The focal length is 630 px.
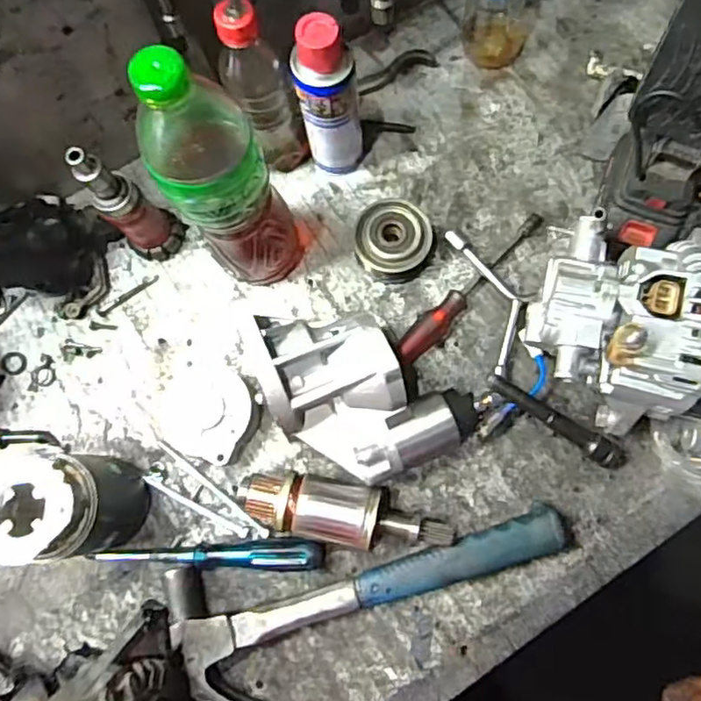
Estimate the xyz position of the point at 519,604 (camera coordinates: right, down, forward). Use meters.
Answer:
(0.145, 0.216, 0.526)

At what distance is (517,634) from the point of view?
1.712 ft

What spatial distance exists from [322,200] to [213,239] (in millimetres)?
146

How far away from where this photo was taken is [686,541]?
129.8cm

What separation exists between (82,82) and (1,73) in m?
0.06

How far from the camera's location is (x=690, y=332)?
434 millimetres

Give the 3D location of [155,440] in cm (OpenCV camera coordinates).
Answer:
(-17.4, 8.1, 58.6)

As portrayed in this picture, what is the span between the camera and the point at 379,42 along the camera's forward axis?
676 millimetres

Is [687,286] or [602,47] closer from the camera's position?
[687,286]

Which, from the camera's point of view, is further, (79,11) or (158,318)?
(158,318)

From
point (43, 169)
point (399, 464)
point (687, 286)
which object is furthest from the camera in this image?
point (43, 169)

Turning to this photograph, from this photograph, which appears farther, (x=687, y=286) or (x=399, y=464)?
(x=399, y=464)

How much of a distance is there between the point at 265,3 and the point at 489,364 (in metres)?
0.39

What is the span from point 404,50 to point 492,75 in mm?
100

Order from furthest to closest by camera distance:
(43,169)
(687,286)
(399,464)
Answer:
1. (43,169)
2. (399,464)
3. (687,286)

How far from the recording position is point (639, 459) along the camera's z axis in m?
0.55

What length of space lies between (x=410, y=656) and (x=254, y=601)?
0.457ft

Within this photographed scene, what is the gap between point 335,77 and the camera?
502 millimetres

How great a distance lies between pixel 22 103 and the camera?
0.53 meters

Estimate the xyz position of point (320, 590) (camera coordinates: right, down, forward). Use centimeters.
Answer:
(-2.3, 20.0, 52.8)

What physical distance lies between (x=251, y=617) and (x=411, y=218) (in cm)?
36.8

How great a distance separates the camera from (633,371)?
456 mm

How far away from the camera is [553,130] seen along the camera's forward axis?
0.63m
